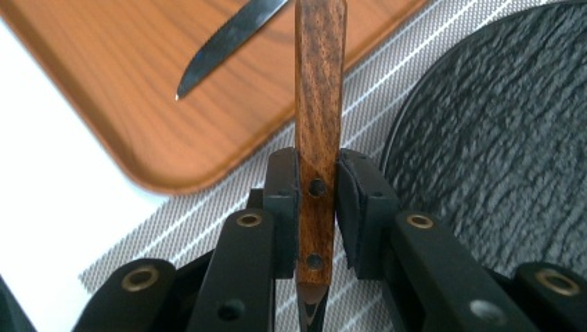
**Next: depth of the knife blade at x=229, y=33 minus depth of the plate at x=499, y=139. (in inches)**
0.9

**Tell me the distance between the camera and the surface at x=454, y=56. (in inches)**
5.3

**Compute the norm of the vector from the plate at x=499, y=139 to the knife blade at x=229, y=33. (in inches)**
5.7

**Give me the range from the camera to the surface at x=348, y=58. (in inches)**
6.2

**Please compute the straight-line distance between the surface at x=348, y=58 and the surface at x=454, y=56. (in inches)**
2.0

**Could you work out the distance between the surface at x=247, y=152 and the surface at x=467, y=148? (in inches)**
4.0

**From where this photo was taken, how far away is the surface at x=467, y=148? (in inches)**
5.4

